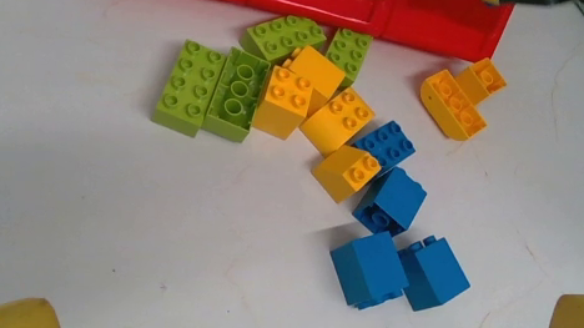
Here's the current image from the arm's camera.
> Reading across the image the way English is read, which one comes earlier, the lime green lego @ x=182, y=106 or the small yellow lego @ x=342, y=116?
the lime green lego
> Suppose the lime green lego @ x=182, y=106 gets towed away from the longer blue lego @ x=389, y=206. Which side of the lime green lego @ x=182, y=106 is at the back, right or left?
right
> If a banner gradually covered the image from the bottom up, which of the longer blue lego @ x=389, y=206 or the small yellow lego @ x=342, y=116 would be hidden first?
the longer blue lego
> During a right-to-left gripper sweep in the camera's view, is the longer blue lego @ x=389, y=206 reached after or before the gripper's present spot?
before
